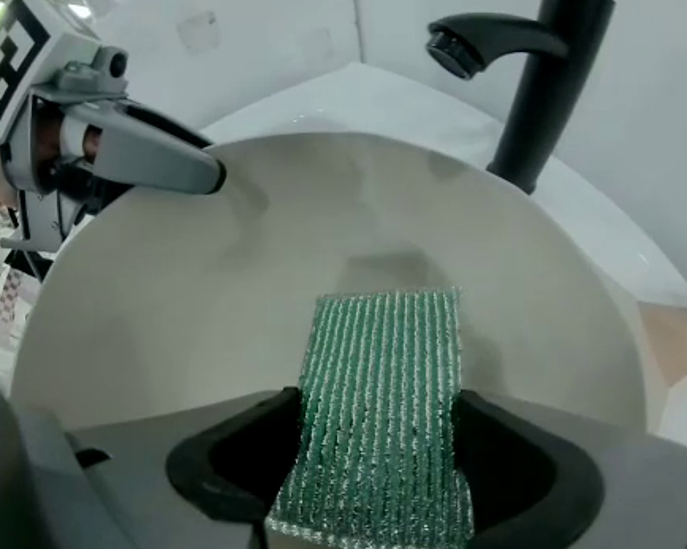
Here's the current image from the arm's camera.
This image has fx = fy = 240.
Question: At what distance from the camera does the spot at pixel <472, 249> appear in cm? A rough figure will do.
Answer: 16

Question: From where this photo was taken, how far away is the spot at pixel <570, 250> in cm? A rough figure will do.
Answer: 10

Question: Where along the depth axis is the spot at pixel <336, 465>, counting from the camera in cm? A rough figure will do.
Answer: 7

